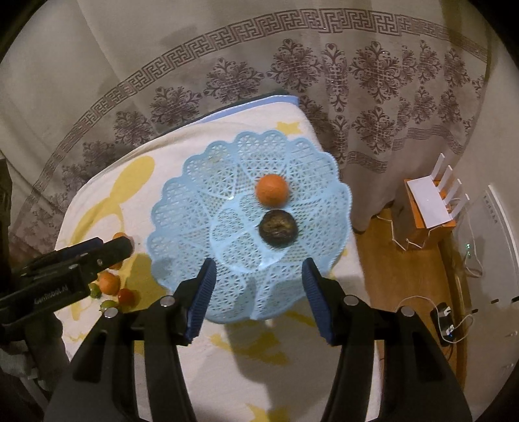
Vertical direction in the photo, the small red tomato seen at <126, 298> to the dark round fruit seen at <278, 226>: up.
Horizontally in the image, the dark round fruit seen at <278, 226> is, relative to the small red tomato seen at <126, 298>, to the right.
